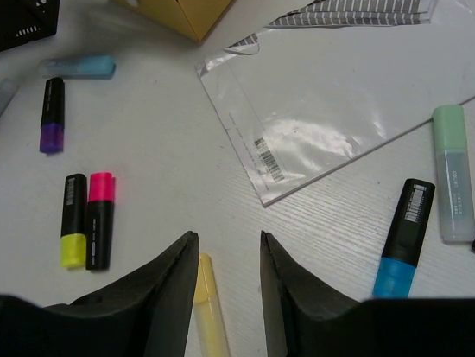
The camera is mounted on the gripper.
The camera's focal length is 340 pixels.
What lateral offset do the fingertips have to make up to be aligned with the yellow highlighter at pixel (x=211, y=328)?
Left 22 mm
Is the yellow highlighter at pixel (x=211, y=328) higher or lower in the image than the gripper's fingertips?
Lower
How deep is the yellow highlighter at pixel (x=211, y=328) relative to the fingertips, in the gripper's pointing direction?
About 20 mm
